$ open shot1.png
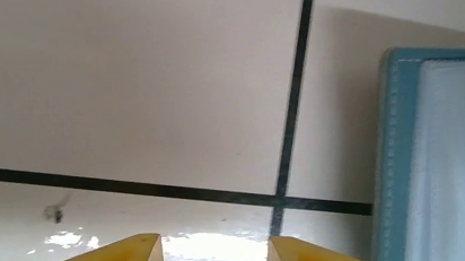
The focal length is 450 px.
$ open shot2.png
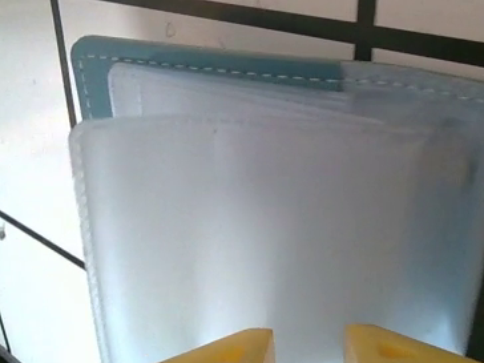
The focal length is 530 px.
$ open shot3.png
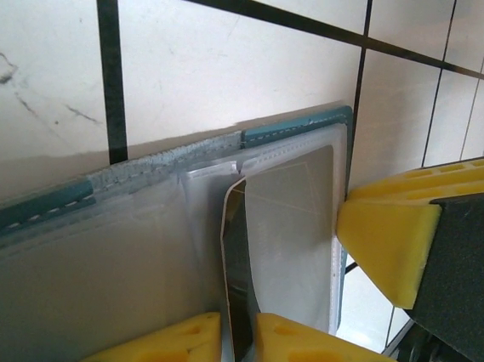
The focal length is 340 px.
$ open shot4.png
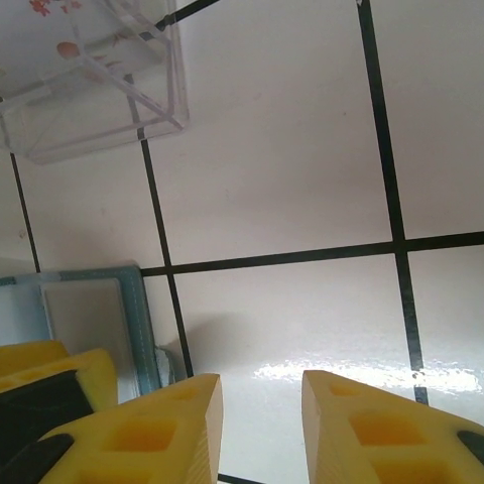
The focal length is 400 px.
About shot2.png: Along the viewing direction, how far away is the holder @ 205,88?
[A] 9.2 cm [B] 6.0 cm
A
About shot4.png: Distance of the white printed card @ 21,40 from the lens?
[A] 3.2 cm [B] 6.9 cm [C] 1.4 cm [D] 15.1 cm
D
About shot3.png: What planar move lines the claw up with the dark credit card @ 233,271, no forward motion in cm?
left: 0.1 cm / up: 1.6 cm
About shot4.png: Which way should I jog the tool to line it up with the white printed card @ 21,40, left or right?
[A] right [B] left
B
